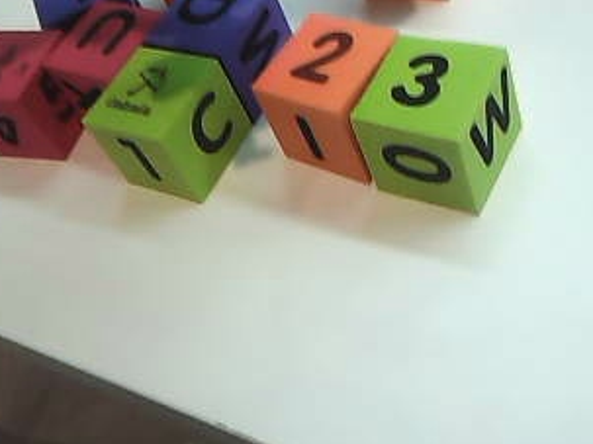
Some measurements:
1. At a 4 cm opening, is the lime-green cube at pixel 437,120 narrow enough for the gripper fingers?
A. Yes B. No
B.
2. Which side of the image should the lime-green cube at pixel 437,120 move toward to become horizontally centred?
A. left B. right
A.
